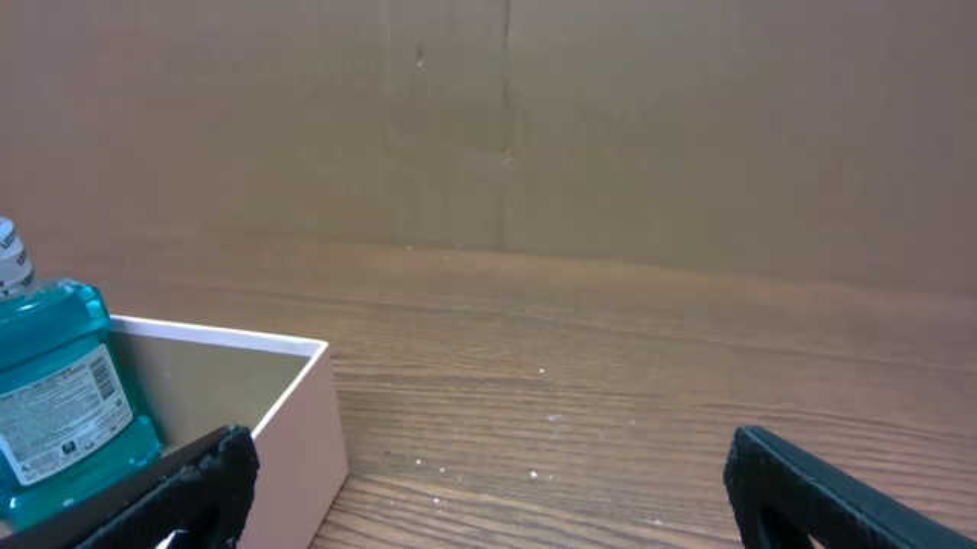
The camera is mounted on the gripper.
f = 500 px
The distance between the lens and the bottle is 0.271 metres.
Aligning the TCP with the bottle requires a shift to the left.
